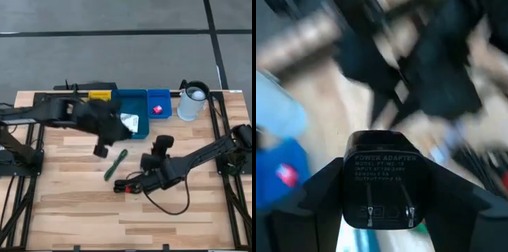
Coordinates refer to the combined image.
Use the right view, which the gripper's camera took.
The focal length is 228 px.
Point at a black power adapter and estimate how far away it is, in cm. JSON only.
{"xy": [380, 188], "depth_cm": 8.3}
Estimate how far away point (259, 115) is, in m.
0.464
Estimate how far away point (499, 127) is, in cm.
39.3
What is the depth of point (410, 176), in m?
0.083
